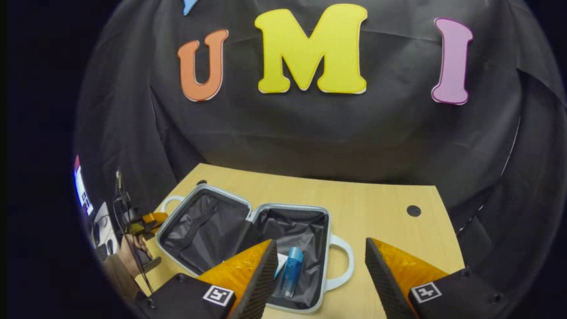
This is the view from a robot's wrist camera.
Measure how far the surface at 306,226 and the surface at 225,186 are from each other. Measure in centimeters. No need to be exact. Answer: Close to 39 cm.
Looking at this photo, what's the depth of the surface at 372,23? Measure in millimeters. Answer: Close to 488 mm.
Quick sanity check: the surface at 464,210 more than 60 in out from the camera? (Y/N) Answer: N
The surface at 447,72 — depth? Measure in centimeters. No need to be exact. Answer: Roughly 47 cm from the viewpoint.
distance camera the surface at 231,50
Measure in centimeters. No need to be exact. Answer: Around 69 cm.
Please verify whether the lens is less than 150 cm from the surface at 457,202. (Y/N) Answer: Y
